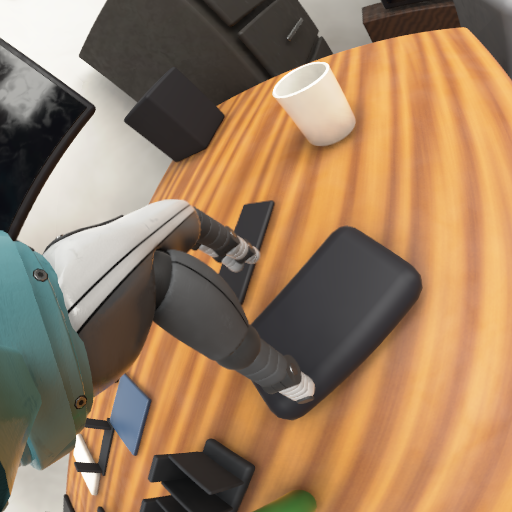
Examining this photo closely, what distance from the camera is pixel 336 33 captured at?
1.476 metres

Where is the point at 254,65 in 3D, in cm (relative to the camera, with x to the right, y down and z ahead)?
(-0.4, -51.2, 55.5)

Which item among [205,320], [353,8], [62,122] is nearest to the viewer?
[205,320]

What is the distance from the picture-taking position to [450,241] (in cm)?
16.0

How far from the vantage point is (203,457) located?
183 millimetres

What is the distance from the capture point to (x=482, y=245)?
0.141 meters

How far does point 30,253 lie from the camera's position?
0.045m

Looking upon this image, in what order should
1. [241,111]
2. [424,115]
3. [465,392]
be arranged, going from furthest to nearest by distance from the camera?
[241,111] > [424,115] > [465,392]

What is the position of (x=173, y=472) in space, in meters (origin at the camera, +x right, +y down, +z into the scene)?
(-0.076, 0.199, 0.167)

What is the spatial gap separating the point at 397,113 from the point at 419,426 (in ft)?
1.042

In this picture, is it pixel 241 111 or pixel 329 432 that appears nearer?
pixel 329 432

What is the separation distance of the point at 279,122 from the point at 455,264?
1.135 feet

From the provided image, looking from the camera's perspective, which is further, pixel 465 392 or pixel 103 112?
pixel 103 112

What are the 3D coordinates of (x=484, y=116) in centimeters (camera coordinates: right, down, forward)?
(24.4, -14.9, 16.5)

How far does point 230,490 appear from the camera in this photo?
0.159 metres

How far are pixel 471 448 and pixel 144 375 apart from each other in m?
0.380

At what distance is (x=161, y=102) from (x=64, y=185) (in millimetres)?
532

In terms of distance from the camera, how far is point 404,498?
96 millimetres

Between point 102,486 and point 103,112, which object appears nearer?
point 102,486

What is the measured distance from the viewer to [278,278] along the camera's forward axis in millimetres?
251

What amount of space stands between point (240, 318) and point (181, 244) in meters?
0.040

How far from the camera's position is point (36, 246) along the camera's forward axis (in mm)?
611

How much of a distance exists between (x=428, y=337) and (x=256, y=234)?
203 millimetres
